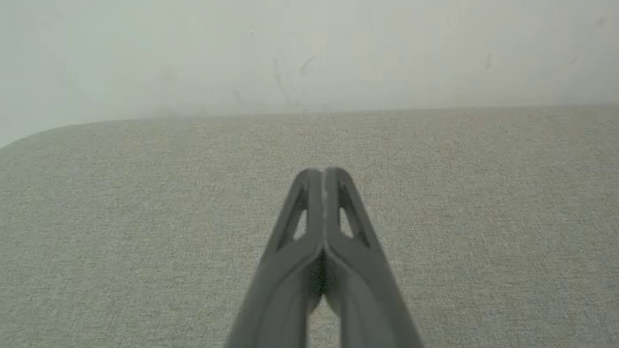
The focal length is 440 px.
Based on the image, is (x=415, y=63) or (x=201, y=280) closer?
(x=201, y=280)

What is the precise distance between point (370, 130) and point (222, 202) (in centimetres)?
14.2

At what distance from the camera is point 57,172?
0.396 m

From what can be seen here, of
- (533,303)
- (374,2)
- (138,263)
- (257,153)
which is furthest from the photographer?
(374,2)

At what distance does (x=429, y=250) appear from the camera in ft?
0.878

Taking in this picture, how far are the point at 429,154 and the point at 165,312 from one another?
8.42 inches

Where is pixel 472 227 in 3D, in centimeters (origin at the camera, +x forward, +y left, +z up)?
(27.6, -10.2, -3.4)

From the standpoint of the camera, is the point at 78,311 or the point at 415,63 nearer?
the point at 78,311

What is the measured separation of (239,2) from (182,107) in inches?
6.93

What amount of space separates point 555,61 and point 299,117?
33.8 cm

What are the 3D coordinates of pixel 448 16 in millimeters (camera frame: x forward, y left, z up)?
(485, -161, 183)

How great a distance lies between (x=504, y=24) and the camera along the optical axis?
48.5cm

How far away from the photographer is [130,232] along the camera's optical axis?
31.8 centimetres

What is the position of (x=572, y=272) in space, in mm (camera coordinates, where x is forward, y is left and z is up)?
(243, -146, -55)

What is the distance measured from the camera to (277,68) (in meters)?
0.550

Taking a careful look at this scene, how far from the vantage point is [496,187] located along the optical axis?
0.303 metres

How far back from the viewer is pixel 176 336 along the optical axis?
250 millimetres

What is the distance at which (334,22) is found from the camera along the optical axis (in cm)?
50.4

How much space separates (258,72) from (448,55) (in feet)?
0.789

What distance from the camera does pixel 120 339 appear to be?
25.4 cm

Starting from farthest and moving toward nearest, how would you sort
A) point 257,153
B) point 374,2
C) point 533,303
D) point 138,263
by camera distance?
point 374,2, point 257,153, point 138,263, point 533,303

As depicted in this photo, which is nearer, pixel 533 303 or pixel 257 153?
pixel 533 303

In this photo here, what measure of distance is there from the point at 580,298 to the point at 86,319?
27.3 centimetres
